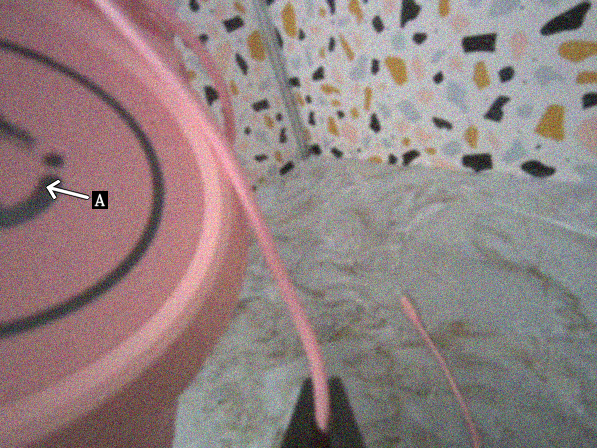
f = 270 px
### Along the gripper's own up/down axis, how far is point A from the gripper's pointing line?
up 2.8 in

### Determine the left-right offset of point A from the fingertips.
left 2.2 in

